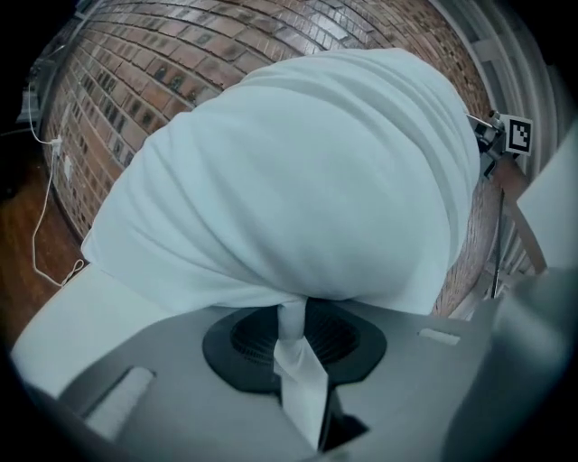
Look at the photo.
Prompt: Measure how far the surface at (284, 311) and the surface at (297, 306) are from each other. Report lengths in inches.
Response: Looks like 0.4 inches.

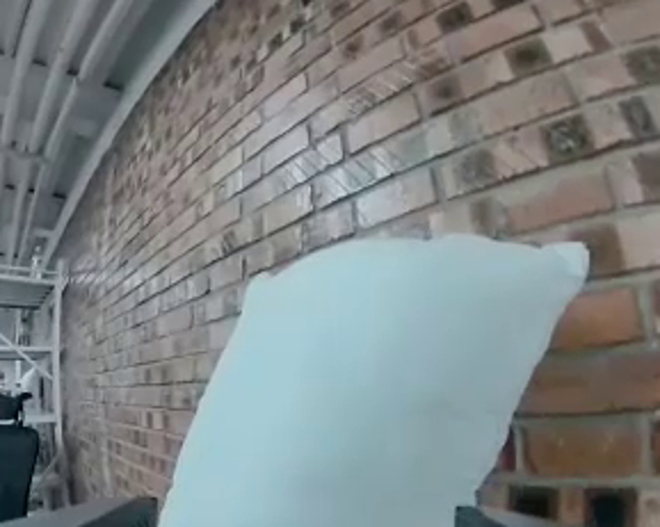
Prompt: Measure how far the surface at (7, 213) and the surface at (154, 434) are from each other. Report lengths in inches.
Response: Looks like 114.2 inches.

